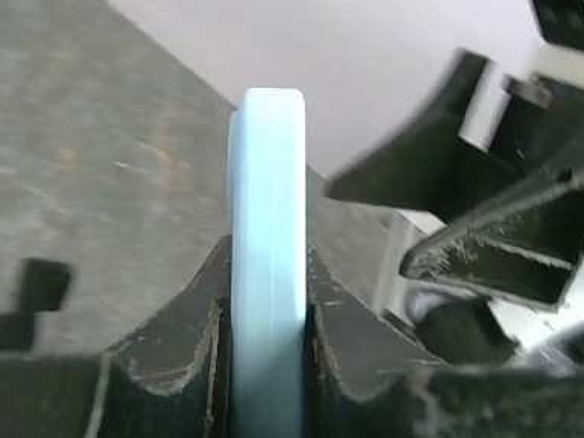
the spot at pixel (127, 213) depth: 582 mm
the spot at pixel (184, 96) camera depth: 751 mm
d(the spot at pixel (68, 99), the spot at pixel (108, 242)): 180 mm
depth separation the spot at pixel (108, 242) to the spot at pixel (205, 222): 92 mm
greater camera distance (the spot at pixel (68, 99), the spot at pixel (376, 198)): the spot at pixel (68, 99)
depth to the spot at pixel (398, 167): 347 mm
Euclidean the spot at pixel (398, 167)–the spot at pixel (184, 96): 467 mm
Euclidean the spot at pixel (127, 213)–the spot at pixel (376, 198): 313 mm
